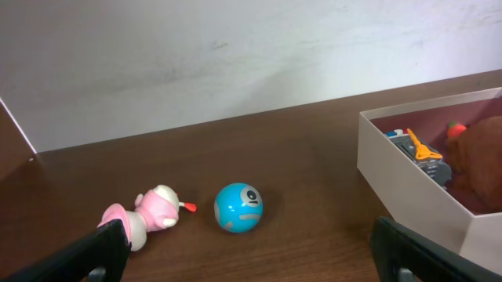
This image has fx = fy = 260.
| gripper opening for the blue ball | 2 inches |
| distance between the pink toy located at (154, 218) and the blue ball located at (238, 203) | 5 inches |
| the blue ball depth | 11 inches |
